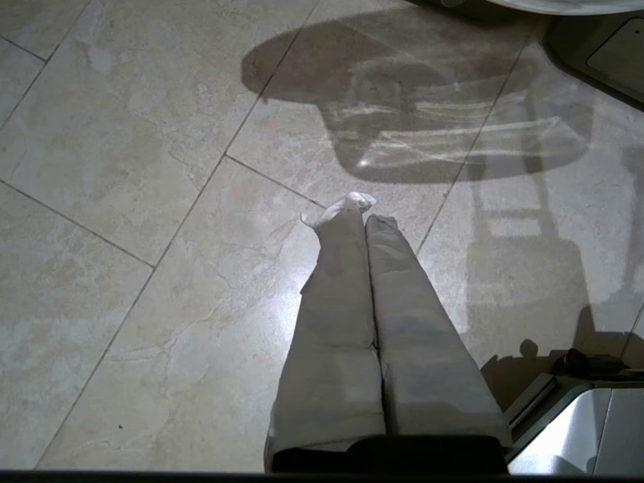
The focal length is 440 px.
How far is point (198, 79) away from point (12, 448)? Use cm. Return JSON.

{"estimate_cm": 58.2}

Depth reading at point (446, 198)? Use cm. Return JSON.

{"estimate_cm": 64.3}

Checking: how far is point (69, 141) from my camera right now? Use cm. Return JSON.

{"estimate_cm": 65.4}

